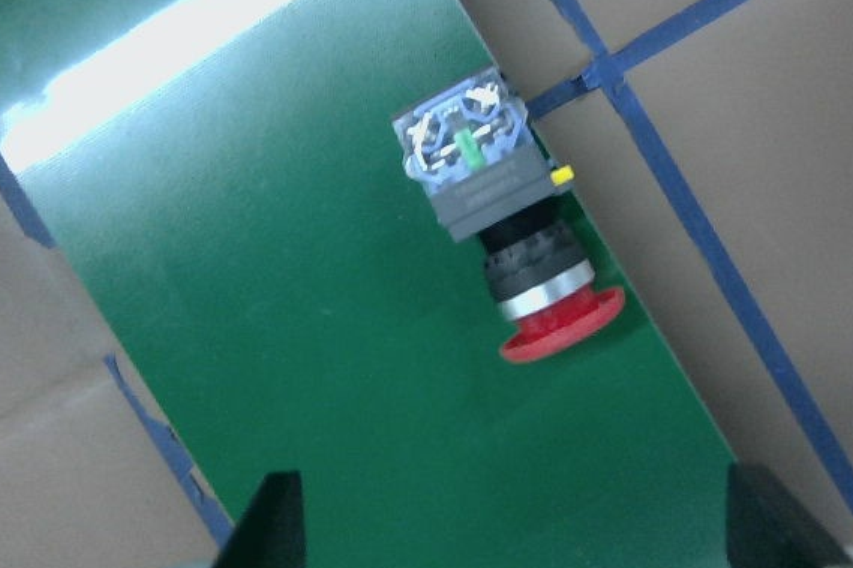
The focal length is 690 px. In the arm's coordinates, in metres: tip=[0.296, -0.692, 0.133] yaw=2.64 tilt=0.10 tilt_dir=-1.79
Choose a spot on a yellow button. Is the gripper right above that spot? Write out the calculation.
Yellow button: pixel (564, 174)
Spot straight below the gripper: (503, 416)
Error right in the picture ≈ 0.019 m
Error up in the picture ≈ 0.075 m
Picture right, in the arm's axes = (cos(yaw), sin(yaw)) = (cos(2.64), sin(2.64)) = (-0.877, 0.481)
Picture up, in the arm's axes = (-sin(yaw), cos(yaw)) = (-0.481, -0.877)
Move = error right · picture right + error up · picture up = 0.019 · (-0.877, 0.481) + 0.075 · (-0.481, -0.877) = (-0.053, -0.057) m
New position = tip + move = (0.296, -0.692) + (-0.053, -0.057) = (0.243, -0.749) m
Length of the move = √((-0.053)² + (-0.057)²) = 0.078 m
Lined up (within 0.02 m)? 0.078 ≥ 0.02, so no
